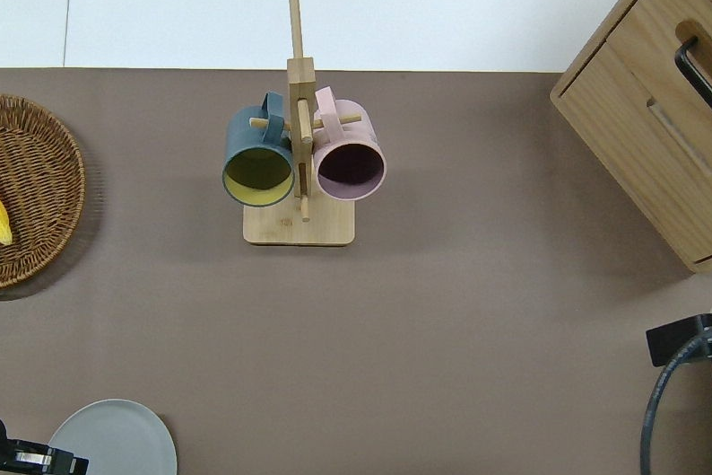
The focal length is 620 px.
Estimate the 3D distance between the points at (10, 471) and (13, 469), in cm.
0.4
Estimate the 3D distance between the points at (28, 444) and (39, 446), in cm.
1.3
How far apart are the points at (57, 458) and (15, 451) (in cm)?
4.3
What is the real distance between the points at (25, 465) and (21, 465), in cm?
0.4
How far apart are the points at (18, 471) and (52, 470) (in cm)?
4.5
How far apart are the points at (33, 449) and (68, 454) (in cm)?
4.0
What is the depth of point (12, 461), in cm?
65.0
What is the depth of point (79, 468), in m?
0.74
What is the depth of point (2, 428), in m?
0.65
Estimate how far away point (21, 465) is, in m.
0.66
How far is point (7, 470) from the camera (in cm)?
66.7
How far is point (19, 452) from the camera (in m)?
0.66
